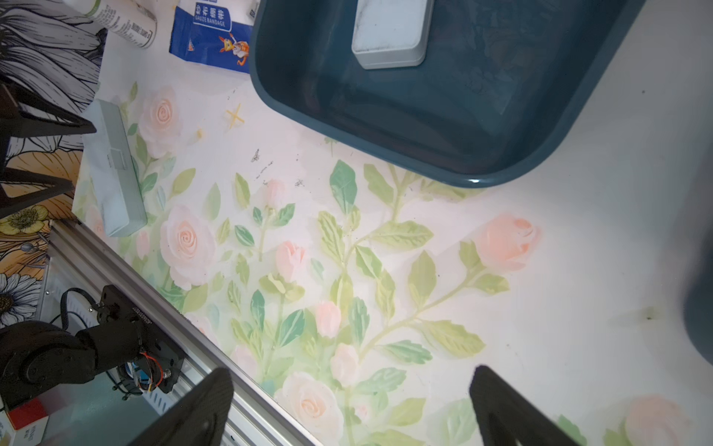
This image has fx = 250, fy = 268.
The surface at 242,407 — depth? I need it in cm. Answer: About 32.9 cm.
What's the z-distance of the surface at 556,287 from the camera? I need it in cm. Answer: About 20.3 cm.
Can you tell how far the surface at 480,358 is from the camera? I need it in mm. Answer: About 225 mm.
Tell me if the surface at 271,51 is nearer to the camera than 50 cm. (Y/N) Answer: Y.
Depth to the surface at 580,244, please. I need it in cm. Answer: About 19.7 cm.
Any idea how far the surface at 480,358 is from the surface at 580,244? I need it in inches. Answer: About 4.7 in.
